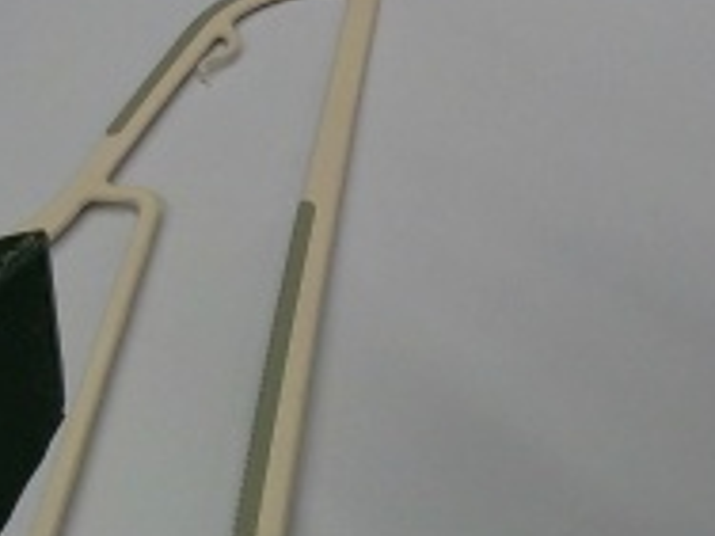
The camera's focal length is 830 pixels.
The distance between the lens and the surface at x=62, y=89 is 31cm.
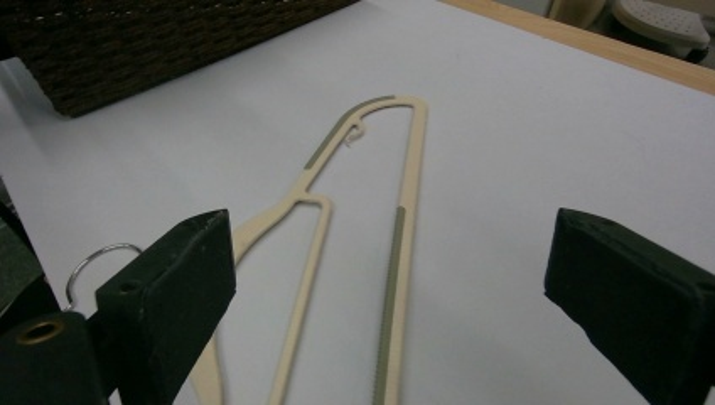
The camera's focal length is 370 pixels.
The distance between the lens and the surface at x=134, y=88 is 35cm.
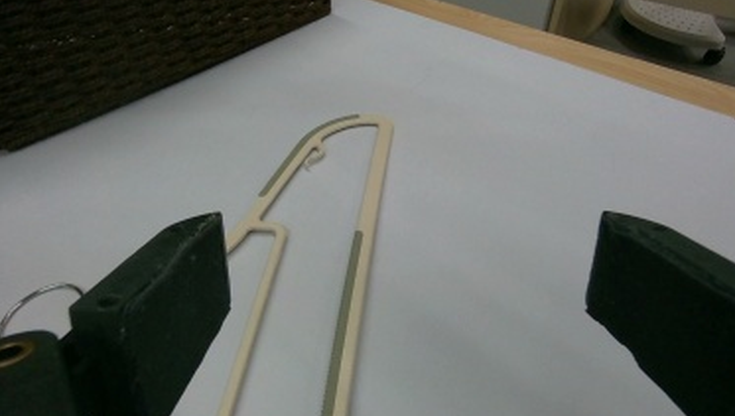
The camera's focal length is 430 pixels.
The distance between the lens and the surface at x=544, y=121 is 36cm.
